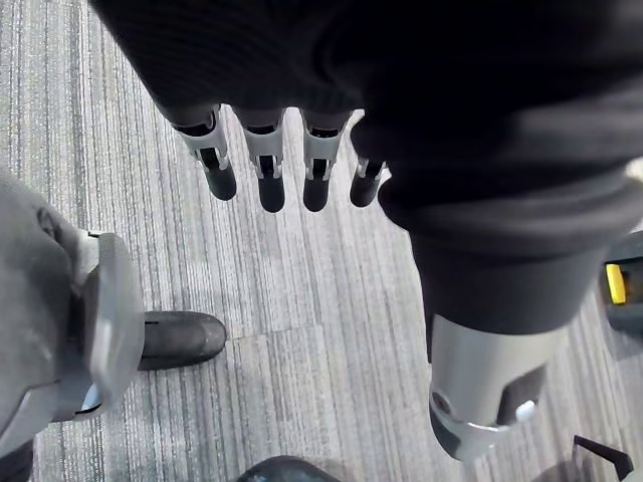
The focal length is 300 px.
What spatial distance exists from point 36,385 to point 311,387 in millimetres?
380

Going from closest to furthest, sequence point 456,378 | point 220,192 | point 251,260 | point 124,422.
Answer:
point 456,378, point 220,192, point 124,422, point 251,260

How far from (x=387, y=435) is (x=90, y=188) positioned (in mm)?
537

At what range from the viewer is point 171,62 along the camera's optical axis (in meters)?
0.06

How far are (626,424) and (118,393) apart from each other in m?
1.24

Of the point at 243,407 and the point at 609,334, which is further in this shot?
the point at 609,334

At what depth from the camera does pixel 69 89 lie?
0.38 metres

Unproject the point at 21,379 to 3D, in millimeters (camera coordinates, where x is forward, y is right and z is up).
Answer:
(93, -96, -40)

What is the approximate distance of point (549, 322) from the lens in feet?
0.22

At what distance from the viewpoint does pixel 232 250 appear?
0.43 meters

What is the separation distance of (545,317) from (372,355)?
1.498 ft

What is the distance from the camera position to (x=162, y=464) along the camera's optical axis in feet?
1.13

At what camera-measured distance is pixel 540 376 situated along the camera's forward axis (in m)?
0.08

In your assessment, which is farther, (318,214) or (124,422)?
(318,214)

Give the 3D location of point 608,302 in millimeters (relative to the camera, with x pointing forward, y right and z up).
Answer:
(930, 852, -162)

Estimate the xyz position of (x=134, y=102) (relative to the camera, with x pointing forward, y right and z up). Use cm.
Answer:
(40.9, -26.3, 19.7)

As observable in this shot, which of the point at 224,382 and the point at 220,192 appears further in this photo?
the point at 224,382

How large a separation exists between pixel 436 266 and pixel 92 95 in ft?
1.65

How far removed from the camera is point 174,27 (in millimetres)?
50

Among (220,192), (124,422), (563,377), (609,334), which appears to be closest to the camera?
(220,192)

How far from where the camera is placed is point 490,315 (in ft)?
0.22

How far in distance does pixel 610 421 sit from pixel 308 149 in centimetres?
112.2

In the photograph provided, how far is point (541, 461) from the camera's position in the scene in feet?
2.09
